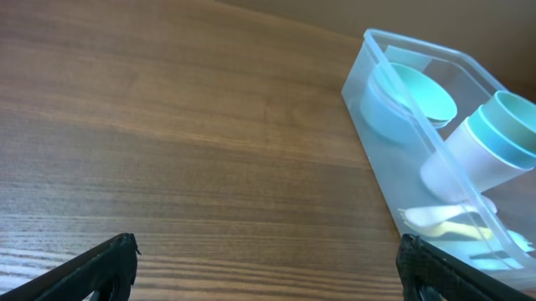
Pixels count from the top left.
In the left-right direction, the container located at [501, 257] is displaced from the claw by 6.2 inches to the right.
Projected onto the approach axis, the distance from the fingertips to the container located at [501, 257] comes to 2.4 inches.
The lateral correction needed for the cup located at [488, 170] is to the right.
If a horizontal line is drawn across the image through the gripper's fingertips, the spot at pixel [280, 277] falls below it.
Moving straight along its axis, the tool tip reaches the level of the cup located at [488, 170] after 6.6 inches.
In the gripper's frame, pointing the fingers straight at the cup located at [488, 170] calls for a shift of 8.9 inches to the right and 2.6 inches down.
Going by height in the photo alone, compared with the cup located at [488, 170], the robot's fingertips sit lower.
